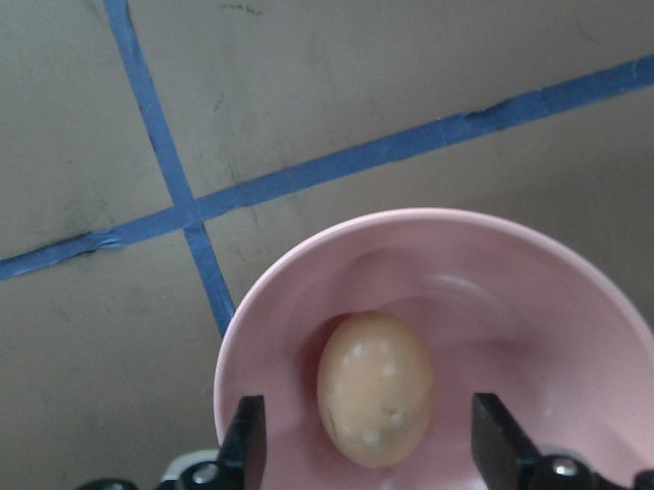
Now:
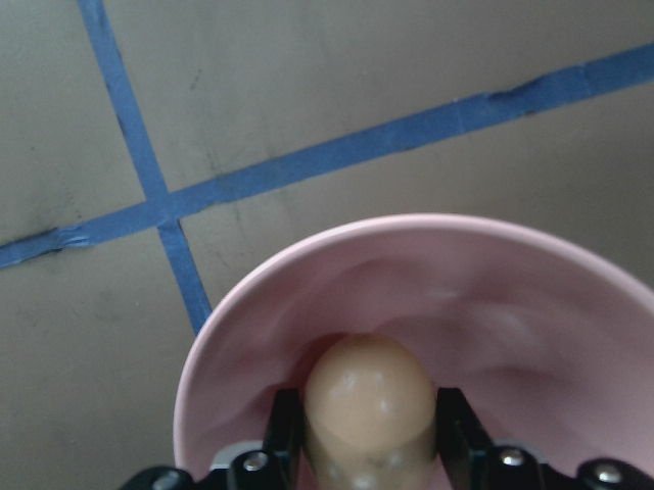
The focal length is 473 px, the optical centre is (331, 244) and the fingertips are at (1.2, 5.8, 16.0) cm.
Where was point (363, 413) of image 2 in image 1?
[371, 381]
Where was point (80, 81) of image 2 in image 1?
[115, 103]
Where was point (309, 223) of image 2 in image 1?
[317, 222]
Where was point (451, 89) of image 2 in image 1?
[435, 109]
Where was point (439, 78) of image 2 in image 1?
[425, 100]
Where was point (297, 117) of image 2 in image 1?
[307, 134]
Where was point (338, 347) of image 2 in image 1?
[348, 323]
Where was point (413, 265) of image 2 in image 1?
[407, 256]
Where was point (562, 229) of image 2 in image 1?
[528, 221]
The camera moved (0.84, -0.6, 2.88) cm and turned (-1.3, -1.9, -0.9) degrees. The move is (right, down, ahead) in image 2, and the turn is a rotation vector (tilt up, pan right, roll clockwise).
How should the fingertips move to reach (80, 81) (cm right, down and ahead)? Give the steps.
In image 1: (115, 103)
Lens distortion: small
Without the rotation = (115, 103) rotated by (1.3, 1.9, 0.9) degrees = (135, 90)
Disparity in x = 135 - 80 = 55 px
Pixels from centre = 135 - 331 = -196 px
Depth = (focal length * move right - pixels from centre * move ahead) / disparity = (473 * 0.84 - (-196) * 2.88) / 55 = (397.32 - (-564.48)) / 55 = 961.8 / 55 = 17.5 cm
Right of the camera = (x - centre x) * depth / focal length = (80 - 331) * 17.5 / 473 = -9.3 cm
Down from the camera = (y - centre y) * depth / focal length = (81 - 244) * 17.5 / 473 = -6.0 cm
From the fingertips = (right, down, depth) - fingertips = (-9.3, -6.0, 17.5) - (1.2, 5.8, 16.0) = (-10.5, -11.8, 1.5) cm
Between the fingers? no
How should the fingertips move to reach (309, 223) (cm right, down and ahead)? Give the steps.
In image 1: (317, 222)
Lens distortion: small
Without the rotation = (317, 222) rotated by (1.3, 1.9, 0.9) degrees = (333, 211)
Disparity in x = 333 - 309 = 24 px
Pixels from centre = 333 - 331 = 2 px
Depth = (focal length * move right - pixels from centre * move ahead) / disparity = (473 * 0.84 - 2 * 2.88) / 24 = (397.32 - 5.76) / 24 = 391.56 / 24 = 16.3 cm
Right of the camera = (x - centre x) * depth / focal length = (309 - 331) * 16.3 / 473 = -0.8 cm
Down from the camera = (y - centre y) * depth / focal length = (223 - 244) * 16.3 / 473 = -0.7 cm
From the fingertips = (right, down, depth) - fingertips = (-0.8, -0.7, 16.3) - (1.2, 5.8, 16.0) = (-2.0, -6.5, 0.3) cm
Between the fingers? no
